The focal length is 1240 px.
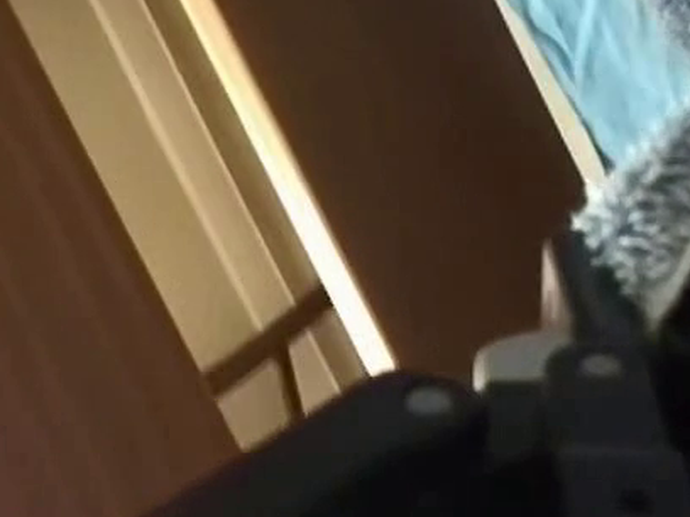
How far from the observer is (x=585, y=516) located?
9.7 centimetres

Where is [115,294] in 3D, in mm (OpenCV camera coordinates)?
(-81, 12, 446)

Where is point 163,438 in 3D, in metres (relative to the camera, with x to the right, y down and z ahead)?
(-0.064, 0.063, 0.448)

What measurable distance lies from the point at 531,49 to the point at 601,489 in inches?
14.70

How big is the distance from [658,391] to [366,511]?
1.37 inches

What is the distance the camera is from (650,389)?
124 millimetres

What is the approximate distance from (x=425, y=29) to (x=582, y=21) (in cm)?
12.6

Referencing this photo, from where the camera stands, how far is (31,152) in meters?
0.436

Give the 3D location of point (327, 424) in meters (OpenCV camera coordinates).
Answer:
(-0.002, 0.015, 0.118)

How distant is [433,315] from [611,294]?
0.375 meters

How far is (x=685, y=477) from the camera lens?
0.333 ft

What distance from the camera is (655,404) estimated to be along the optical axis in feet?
0.398

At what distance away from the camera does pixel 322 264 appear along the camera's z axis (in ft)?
1.697

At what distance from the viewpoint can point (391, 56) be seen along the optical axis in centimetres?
51.8

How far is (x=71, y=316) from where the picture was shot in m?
0.436

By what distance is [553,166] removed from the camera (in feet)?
1.799

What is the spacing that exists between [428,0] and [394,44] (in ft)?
0.090
